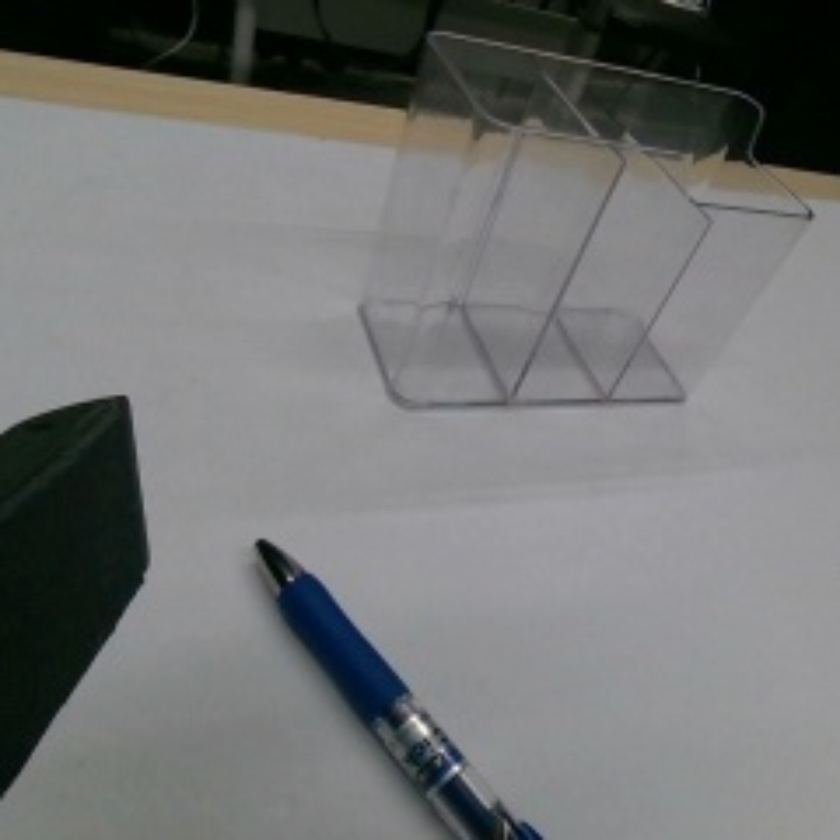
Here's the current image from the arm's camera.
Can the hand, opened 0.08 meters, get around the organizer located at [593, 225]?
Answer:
no
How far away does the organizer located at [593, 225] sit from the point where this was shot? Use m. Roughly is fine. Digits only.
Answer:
0.22
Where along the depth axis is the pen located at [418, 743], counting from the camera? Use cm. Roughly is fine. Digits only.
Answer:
17
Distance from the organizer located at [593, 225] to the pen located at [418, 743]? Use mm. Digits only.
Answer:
147
